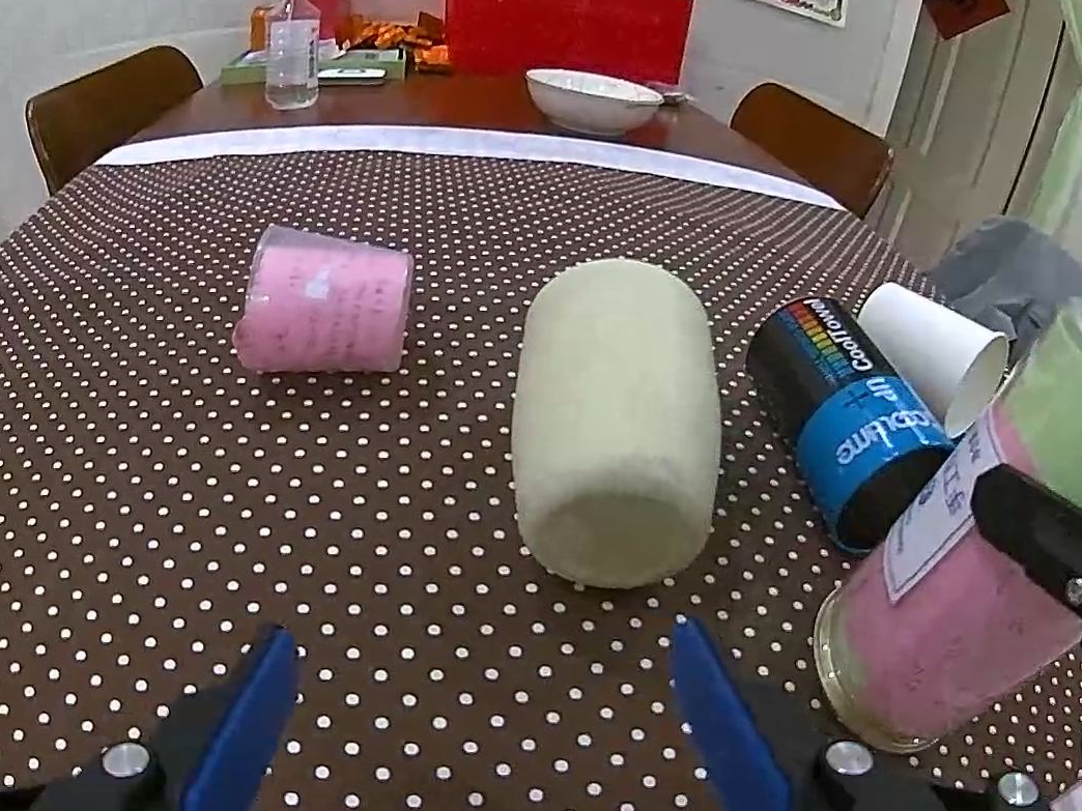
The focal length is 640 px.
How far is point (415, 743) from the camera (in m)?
0.175
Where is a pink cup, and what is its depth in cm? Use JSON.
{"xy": [324, 303], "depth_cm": 25.4}
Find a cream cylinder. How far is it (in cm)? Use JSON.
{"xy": [619, 393], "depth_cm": 19.2}
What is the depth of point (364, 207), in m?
0.440
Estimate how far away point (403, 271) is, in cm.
26.6
